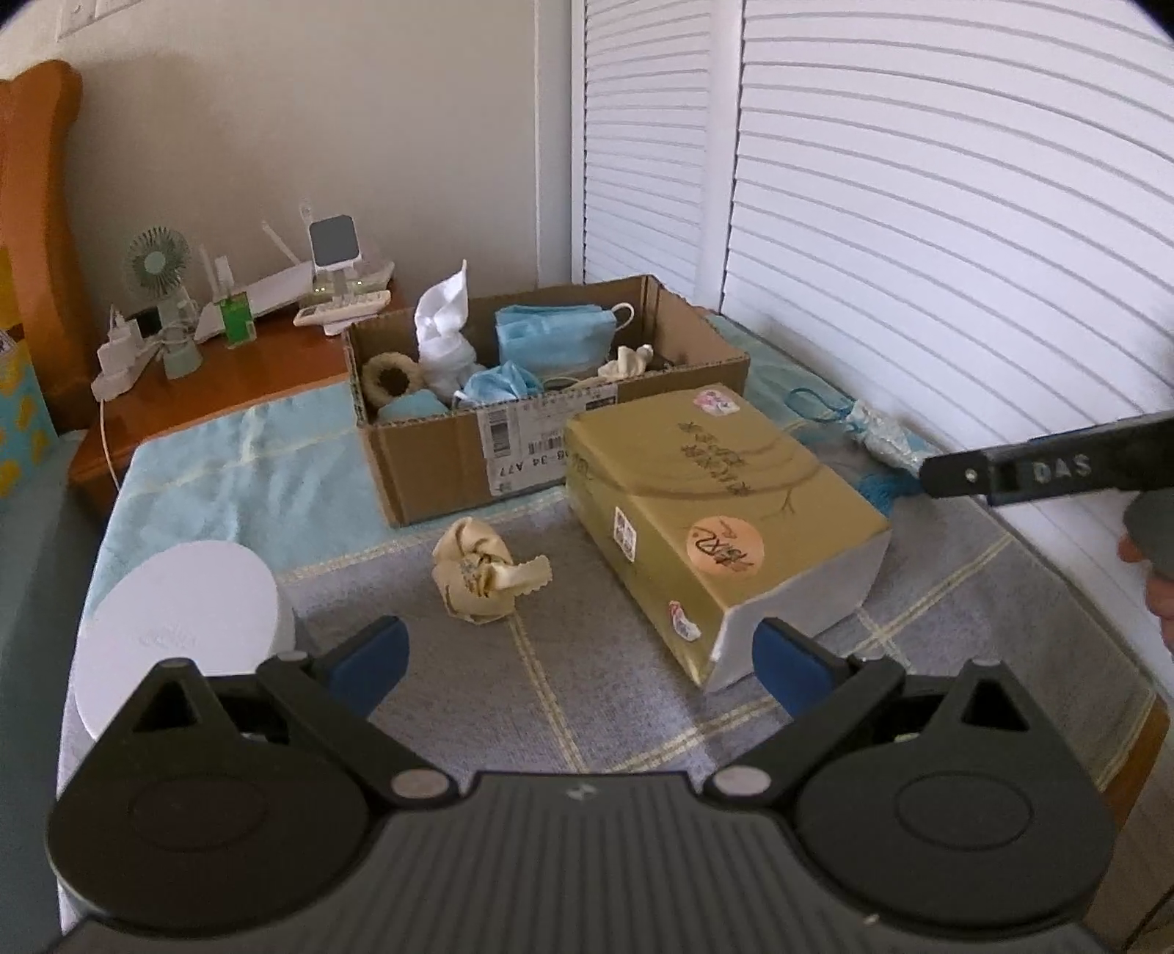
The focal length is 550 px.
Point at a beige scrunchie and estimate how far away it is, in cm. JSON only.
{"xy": [385, 362], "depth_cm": 34.3}
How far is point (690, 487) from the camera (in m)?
0.220
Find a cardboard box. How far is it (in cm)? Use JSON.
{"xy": [719, 521], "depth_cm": 20.4}
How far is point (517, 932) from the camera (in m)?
0.037
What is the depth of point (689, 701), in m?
0.209
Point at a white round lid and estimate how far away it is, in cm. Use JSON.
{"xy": [205, 601], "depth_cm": 16.0}
